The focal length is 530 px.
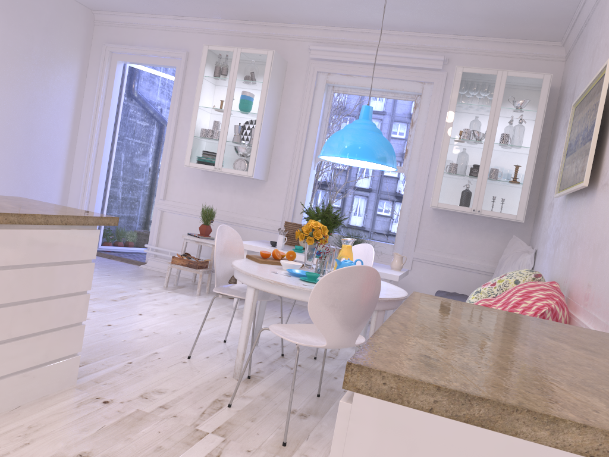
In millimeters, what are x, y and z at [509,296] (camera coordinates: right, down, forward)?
(1027, 337, 2637)

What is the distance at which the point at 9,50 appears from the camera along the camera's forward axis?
5434 mm

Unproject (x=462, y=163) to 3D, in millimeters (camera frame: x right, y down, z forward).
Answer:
(1440, -592, 4792)

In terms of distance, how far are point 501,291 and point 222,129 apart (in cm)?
342

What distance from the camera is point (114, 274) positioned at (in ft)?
18.0

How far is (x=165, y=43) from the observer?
20.3ft

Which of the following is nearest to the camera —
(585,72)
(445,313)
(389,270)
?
(445,313)

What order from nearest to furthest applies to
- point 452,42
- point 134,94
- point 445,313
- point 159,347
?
point 445,313 < point 159,347 < point 452,42 < point 134,94

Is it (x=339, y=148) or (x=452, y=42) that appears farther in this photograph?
(x=452, y=42)

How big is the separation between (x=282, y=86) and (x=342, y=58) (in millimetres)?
725

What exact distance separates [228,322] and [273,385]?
1.34 m

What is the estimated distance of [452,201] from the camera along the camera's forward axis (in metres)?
4.82

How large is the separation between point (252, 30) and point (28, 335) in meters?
4.47

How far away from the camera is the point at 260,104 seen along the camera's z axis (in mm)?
5390

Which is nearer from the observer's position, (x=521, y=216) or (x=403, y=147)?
(x=521, y=216)

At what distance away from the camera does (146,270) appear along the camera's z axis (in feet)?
19.8

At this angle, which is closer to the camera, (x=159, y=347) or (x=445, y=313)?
(x=445, y=313)

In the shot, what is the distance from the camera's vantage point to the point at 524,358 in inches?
43.0

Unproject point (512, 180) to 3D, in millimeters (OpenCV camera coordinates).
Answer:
(1838, -423, 4664)

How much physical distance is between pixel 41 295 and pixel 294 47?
421 cm

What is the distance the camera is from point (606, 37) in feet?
10.2

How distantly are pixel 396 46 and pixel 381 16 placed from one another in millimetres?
463

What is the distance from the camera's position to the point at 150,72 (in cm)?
686
